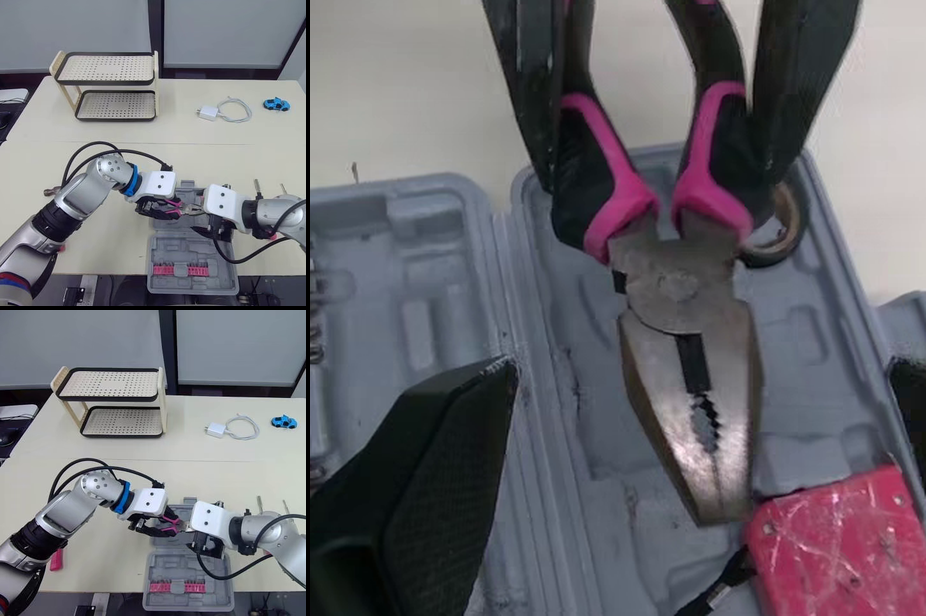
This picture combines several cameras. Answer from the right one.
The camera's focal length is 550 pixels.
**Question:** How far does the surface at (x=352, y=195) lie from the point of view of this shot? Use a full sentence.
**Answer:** In this image, the depth of the surface at (x=352, y=195) is roughly 7.6 inches.

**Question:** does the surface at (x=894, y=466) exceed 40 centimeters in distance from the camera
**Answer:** No.

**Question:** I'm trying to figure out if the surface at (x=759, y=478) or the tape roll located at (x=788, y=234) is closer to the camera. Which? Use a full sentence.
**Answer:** When the surface at (x=759, y=478) and the tape roll located at (x=788, y=234) are compared by distance to the camera, the closer is the surface at (x=759, y=478).

